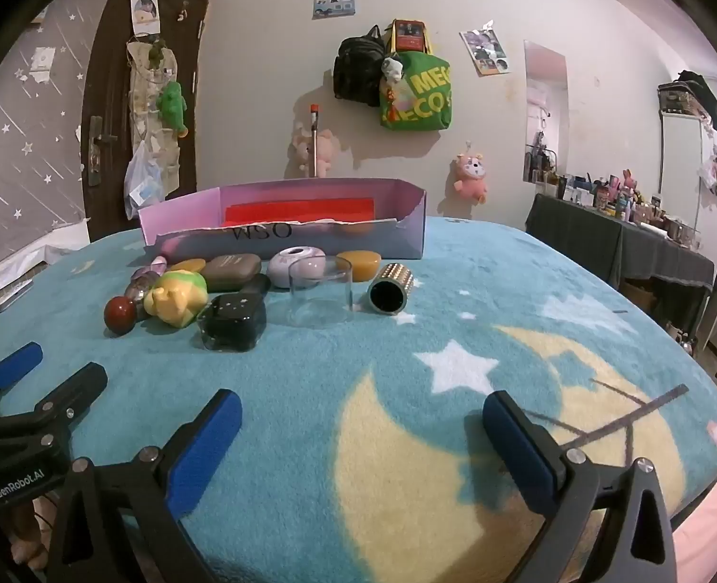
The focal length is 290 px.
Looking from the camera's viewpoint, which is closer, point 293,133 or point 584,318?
point 584,318

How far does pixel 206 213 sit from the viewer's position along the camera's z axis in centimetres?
41.3

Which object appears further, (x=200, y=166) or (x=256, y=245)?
(x=200, y=166)

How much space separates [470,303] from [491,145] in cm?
141.6

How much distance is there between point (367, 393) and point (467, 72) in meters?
1.589

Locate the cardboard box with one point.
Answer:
[285,218]

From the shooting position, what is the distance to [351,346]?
15.2 cm

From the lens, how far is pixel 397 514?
69 mm

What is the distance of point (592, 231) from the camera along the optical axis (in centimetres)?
87.3

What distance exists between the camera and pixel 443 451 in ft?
0.298

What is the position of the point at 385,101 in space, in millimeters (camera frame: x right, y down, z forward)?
(110, -812, 1052)

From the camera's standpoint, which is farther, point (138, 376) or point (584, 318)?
point (584, 318)

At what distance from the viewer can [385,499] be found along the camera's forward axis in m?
0.074

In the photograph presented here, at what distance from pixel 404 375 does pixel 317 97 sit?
56.91 inches

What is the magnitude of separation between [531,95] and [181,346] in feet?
5.795

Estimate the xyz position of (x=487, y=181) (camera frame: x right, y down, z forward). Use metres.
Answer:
(0.659, -0.573, 1.321)

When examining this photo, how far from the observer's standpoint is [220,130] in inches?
48.53

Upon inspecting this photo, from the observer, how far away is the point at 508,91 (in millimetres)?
1099
